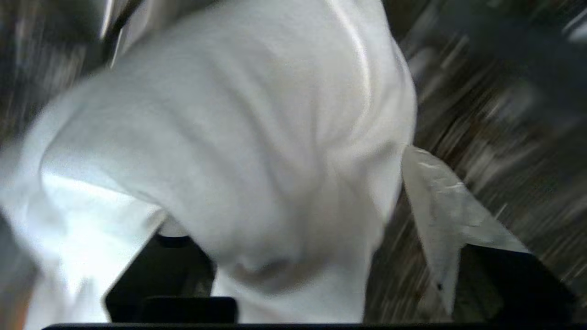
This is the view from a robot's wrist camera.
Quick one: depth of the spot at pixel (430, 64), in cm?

Its depth is about 35 centimeters.

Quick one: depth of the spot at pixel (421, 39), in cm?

Its depth is about 35 centimeters.

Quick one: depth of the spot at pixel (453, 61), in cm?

Its depth is about 33 centimeters.

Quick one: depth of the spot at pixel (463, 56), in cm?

Its depth is about 32 centimeters.

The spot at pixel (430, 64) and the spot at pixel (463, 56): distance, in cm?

Straight line: 4 centimeters.

